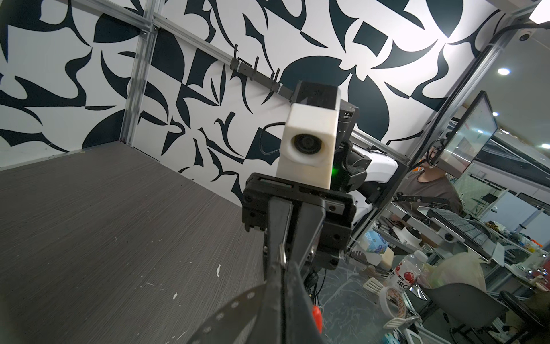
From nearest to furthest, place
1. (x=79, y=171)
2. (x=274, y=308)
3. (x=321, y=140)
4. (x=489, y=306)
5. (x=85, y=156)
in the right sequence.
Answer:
1. (x=274, y=308)
2. (x=321, y=140)
3. (x=79, y=171)
4. (x=85, y=156)
5. (x=489, y=306)

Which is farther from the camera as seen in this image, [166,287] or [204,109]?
[204,109]

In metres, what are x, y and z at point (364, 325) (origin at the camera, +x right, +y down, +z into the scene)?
(0.242, 0.446, 0.569)

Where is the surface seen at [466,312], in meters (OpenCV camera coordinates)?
(1.039, 0.782, 1.084)

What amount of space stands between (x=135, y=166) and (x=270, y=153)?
0.483 m

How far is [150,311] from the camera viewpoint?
0.369 meters

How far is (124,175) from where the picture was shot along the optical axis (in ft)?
2.026

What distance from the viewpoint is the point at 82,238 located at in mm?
416

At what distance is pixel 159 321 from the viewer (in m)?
0.364

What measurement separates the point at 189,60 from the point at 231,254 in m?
0.644

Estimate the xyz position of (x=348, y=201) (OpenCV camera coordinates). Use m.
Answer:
(0.058, 0.031, 0.170)

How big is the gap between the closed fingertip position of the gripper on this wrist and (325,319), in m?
0.568

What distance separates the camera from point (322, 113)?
114 mm

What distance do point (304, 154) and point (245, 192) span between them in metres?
0.068

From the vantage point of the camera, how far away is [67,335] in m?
0.300

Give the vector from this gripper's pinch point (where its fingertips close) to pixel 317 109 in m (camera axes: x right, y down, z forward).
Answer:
(0.022, -0.081, 0.022)

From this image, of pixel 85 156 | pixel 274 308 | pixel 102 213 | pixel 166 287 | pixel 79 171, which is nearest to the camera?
pixel 274 308

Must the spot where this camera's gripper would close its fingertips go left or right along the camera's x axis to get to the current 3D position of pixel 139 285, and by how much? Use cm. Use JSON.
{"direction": "left", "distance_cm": 29.4}

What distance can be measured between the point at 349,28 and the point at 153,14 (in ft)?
2.141

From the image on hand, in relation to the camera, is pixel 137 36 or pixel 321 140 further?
pixel 137 36

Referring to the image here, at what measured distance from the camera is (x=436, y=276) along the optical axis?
3.825 ft

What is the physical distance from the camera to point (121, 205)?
52.7 centimetres

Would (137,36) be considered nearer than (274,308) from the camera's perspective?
No

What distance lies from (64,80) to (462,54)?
1.175 meters

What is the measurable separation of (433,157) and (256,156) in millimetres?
582

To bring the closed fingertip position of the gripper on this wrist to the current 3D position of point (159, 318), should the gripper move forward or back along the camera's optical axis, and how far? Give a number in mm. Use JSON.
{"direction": "forward", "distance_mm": 273}

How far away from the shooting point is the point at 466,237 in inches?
18.90
